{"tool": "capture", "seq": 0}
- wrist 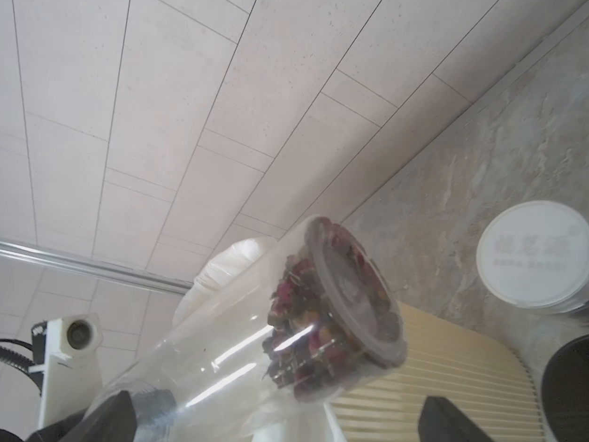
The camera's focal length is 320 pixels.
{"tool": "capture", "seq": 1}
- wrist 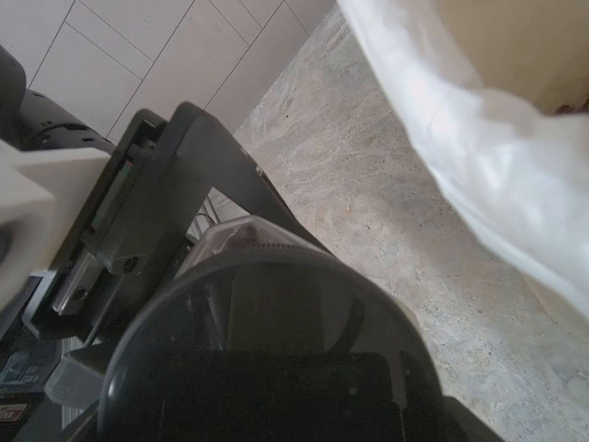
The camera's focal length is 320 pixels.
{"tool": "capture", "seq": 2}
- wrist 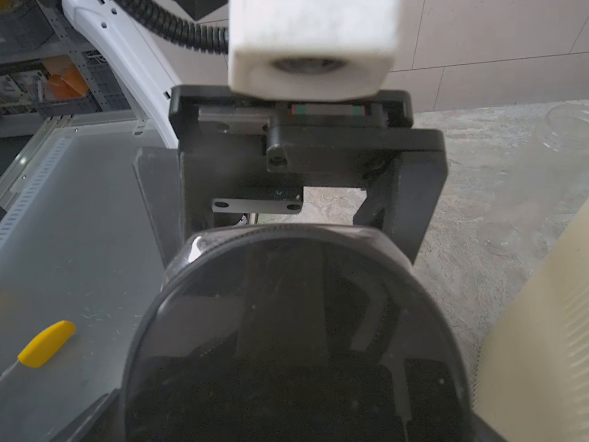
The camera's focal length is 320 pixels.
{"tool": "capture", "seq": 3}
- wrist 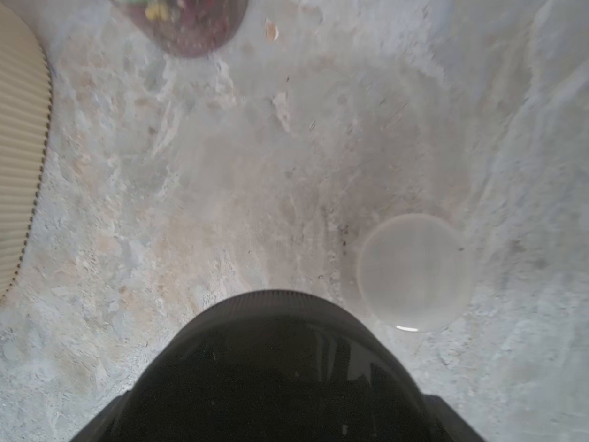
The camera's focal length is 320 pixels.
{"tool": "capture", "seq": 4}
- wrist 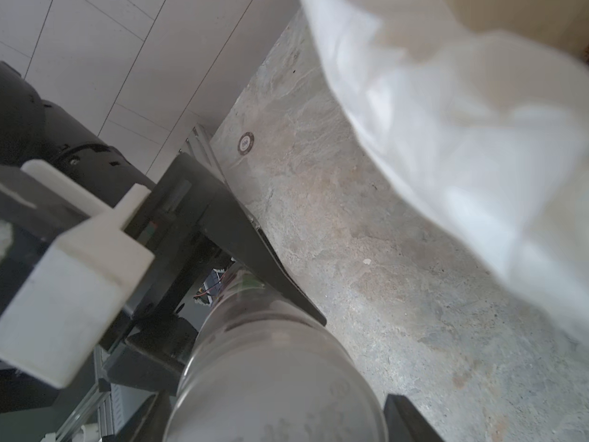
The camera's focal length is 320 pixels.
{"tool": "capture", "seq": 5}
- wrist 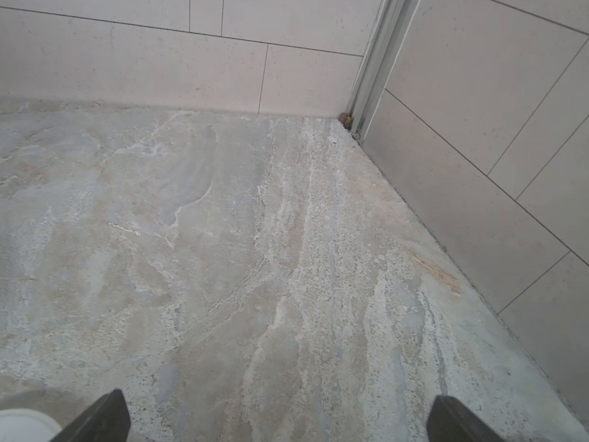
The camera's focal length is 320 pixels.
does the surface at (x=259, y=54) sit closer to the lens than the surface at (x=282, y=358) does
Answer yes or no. no
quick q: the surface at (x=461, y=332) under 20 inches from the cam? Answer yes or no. yes
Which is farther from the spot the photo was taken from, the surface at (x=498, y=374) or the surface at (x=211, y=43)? the surface at (x=211, y=43)
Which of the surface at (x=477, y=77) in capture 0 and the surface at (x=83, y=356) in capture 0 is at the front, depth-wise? the surface at (x=83, y=356) in capture 0
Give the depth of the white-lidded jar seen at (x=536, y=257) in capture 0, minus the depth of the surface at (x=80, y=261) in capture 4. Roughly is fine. 5 inches
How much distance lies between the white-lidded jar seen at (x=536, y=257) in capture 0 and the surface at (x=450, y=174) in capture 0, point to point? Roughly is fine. 12 inches
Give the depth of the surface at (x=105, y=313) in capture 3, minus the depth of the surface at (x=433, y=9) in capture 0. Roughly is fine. -8 inches
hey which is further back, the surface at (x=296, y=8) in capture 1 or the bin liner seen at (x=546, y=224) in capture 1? the surface at (x=296, y=8) in capture 1
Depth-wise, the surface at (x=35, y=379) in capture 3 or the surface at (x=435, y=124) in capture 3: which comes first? the surface at (x=435, y=124) in capture 3
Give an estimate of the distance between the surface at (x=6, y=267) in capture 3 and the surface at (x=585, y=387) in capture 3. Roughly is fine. 13 inches
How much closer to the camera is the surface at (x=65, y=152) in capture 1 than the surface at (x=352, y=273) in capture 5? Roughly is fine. 6 inches
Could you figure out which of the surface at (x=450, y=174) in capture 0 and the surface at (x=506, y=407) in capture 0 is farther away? the surface at (x=450, y=174) in capture 0
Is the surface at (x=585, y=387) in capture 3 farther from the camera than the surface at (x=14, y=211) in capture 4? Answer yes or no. yes
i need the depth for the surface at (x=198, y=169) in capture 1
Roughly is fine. 5 inches
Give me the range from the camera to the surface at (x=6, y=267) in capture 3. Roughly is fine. 8 inches
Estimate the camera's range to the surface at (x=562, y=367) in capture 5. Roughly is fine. 10 inches
